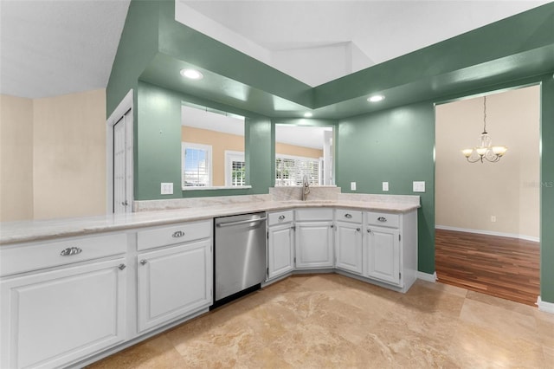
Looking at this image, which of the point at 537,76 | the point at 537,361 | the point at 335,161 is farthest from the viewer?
the point at 335,161

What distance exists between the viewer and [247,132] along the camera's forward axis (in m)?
3.14

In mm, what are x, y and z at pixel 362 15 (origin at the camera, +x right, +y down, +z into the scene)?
(978, -1942, 2580)

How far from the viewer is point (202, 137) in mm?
5898

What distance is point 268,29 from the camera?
9.36 feet

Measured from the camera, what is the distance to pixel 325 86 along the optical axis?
293 cm

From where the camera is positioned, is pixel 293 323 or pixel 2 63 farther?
pixel 2 63

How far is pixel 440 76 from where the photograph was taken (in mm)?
2109

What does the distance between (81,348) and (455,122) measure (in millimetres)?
7044

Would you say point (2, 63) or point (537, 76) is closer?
point (537, 76)

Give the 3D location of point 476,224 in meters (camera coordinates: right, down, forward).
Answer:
(4.48, 0.90, 5.05)

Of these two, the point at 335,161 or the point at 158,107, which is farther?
the point at 335,161

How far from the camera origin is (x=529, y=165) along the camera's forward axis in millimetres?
4422

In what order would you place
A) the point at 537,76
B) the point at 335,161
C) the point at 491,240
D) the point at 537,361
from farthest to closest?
the point at 491,240, the point at 335,161, the point at 537,76, the point at 537,361

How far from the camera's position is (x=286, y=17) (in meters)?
2.64

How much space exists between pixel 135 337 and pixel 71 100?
374 cm

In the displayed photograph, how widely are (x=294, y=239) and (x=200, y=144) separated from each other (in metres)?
4.15

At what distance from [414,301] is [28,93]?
226 inches

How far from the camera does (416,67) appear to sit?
218 centimetres

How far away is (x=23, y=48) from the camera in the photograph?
2543mm

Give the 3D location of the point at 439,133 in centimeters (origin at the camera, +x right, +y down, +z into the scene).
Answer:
(393, -123, 545)

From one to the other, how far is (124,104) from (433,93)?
3.43 meters

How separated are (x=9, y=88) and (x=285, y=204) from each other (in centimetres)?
423
